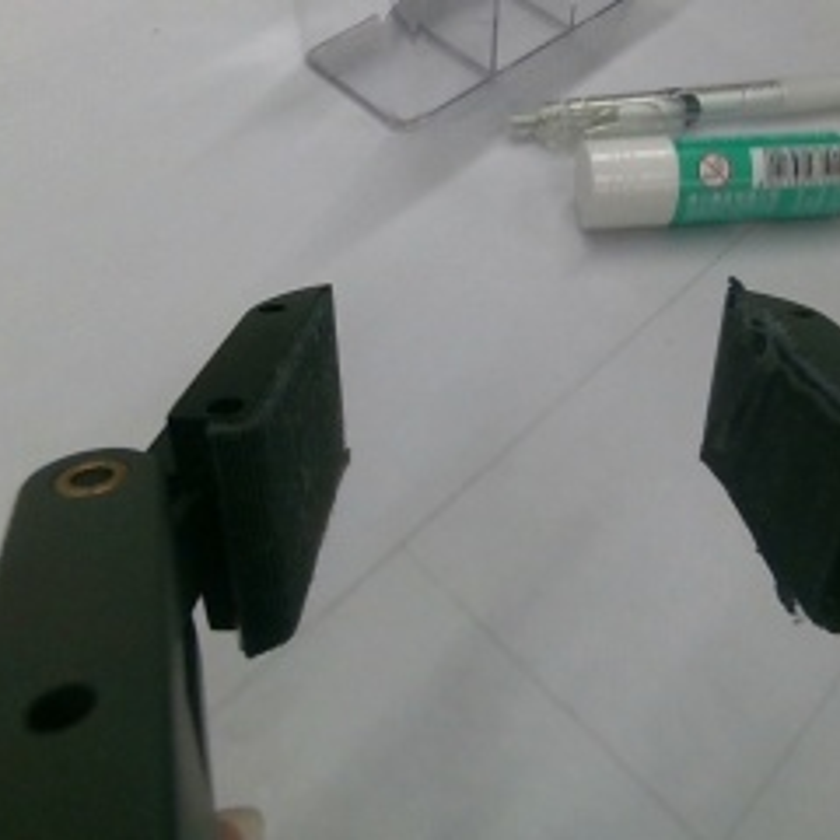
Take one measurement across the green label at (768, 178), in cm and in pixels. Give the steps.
True size ~ 2.3 cm
Endpoints: (768, 138), (770, 219)
Size in pixels = sqrt((770 - 768)**2 + (219 - 138)**2) = 81 px
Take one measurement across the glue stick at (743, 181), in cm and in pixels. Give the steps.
True size ~ 2.3 cm
Endpoints: (741, 139), (745, 220)
Size in pixels = sqrt((745 - 741)**2 + (220 - 139)**2) = 81 px
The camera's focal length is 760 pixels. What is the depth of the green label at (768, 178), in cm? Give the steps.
Distance from the camera = focal length * true size / size in pixels = 760 * 2.3 / 81 = 21.6 cm
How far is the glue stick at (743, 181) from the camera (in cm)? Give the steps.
Distance from the camera = focal length * true size / size in pixels = 760 * 2.3 / 81 = 21.6 cm
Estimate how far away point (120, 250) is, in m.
0.228
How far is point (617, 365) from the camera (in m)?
0.210
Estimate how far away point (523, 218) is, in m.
0.237
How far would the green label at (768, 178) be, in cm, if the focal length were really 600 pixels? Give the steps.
Distance from the camera = focal length * true size / size in pixels = 600 * 2.3 / 81 = 17.0 cm
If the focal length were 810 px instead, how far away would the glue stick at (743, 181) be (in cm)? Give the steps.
Distance from the camera = focal length * true size / size in pixels = 810 * 2.3 / 81 = 23.0 cm
